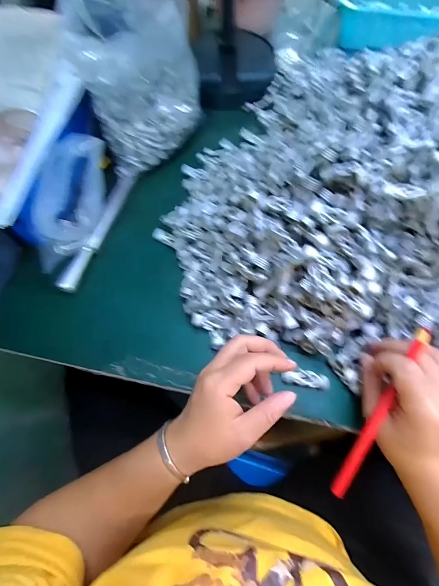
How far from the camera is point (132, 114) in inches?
14.16

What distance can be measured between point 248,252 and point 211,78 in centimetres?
33.2

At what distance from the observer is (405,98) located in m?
0.28

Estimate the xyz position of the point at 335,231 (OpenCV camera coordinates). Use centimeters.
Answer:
(10.8, -5.7, 26.9)

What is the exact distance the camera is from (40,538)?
8.82 inches

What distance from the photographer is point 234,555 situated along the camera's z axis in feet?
0.67

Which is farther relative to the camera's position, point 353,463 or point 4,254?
point 4,254

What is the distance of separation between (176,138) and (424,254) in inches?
12.96

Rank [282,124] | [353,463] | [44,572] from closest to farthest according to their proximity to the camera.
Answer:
[44,572], [353,463], [282,124]

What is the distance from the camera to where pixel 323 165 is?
28.4cm

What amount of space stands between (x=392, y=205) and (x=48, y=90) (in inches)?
15.71

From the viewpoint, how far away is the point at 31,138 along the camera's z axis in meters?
0.33

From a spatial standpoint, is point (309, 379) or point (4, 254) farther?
point (4, 254)

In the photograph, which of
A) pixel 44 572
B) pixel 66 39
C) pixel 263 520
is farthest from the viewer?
pixel 66 39

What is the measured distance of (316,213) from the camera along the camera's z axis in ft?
0.90

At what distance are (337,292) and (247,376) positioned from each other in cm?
11.9

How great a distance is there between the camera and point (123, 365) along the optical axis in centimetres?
32.5

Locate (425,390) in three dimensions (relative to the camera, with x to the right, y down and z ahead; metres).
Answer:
(0.166, 0.078, 0.232)

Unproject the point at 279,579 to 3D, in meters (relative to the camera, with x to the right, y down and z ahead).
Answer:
(0.042, 0.198, 0.200)

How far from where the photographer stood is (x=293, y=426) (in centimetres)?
51.3

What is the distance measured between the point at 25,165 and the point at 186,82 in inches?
8.67

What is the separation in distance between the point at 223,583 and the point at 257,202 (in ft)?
1.01

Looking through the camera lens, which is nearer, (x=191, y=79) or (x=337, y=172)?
(x=337, y=172)
